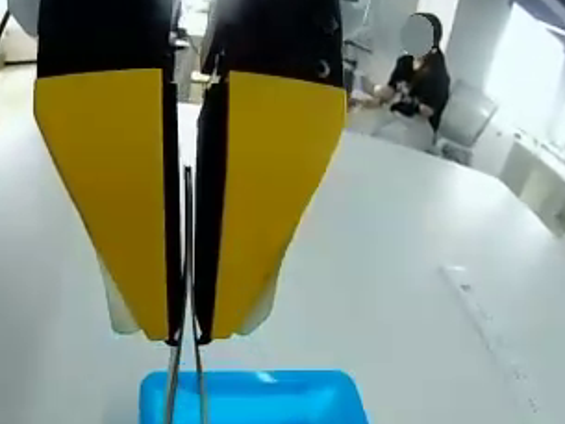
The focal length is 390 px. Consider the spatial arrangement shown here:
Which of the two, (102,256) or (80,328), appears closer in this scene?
(102,256)

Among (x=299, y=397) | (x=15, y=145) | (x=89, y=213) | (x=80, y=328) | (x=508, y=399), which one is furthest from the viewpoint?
(x=15, y=145)

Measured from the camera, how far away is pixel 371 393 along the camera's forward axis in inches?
10.63

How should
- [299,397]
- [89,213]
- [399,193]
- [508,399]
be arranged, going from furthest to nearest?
[399,193] > [508,399] > [299,397] > [89,213]

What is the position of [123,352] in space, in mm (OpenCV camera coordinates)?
(-106, 93, 234)

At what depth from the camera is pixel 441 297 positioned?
0.41 metres

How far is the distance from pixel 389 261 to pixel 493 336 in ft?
0.49

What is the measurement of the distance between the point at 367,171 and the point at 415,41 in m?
1.65

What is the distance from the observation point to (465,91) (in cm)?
222.7

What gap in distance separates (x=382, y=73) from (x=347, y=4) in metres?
2.63

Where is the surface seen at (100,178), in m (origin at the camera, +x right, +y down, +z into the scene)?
(-0.027, -0.006, 0.055)

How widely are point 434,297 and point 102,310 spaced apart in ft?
1.11

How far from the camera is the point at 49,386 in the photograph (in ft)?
0.63

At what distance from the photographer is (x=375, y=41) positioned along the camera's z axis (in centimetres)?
231.0

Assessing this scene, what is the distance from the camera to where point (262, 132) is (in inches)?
2.44

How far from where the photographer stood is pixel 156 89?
56mm

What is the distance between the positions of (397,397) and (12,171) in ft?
1.55

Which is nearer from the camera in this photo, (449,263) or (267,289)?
(267,289)

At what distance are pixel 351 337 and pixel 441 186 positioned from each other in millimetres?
540

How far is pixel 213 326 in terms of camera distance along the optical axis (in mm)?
66

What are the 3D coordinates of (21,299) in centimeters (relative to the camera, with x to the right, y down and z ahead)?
(-19.6, 6.0, 24.2)

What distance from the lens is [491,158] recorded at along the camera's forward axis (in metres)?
2.78

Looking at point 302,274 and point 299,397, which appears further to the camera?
point 302,274
